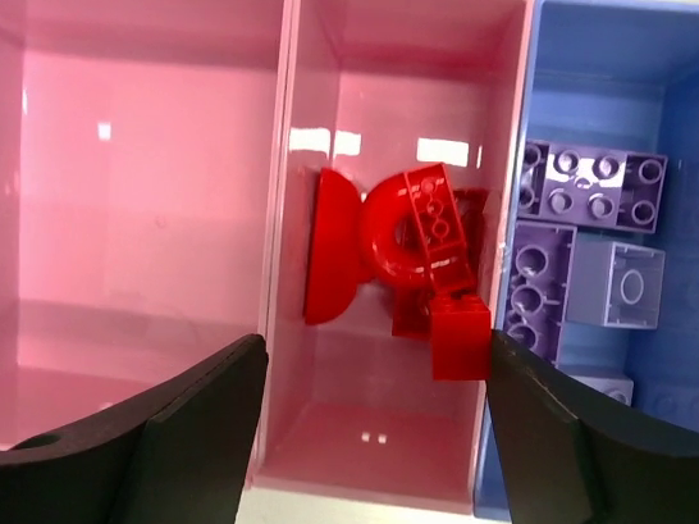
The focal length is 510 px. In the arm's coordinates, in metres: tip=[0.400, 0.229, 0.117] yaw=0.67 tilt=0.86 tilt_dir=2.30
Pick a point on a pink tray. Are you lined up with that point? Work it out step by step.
Pink tray: at (407, 72)
Going straight down, the gripper lands at: (390, 321)
Offset right in the picture ~ 0.008 m
Offset up in the picture ~ 0.106 m
Picture right, in the arm's axes = (cos(yaw), sin(yaw)) = (cos(0.67), sin(0.67)) = (0.784, 0.621)
Picture up, in the arm's axes = (-sin(yaw), cos(yaw)) = (-0.621, 0.784)
Move = offset right * picture right + offset up * picture up = 0.008 * (0.784, 0.621) + 0.106 * (-0.621, 0.784) = (-0.060, 0.088) m
Goal = tip + move = (0.400, 0.229) + (-0.060, 0.088) = (0.340, 0.317) m
Distance to move = sqrt((-0.060)**2 + 0.088**2) = 0.107 m
Lined up (within 0.02 m)? 0.107 >= 0.02, so no
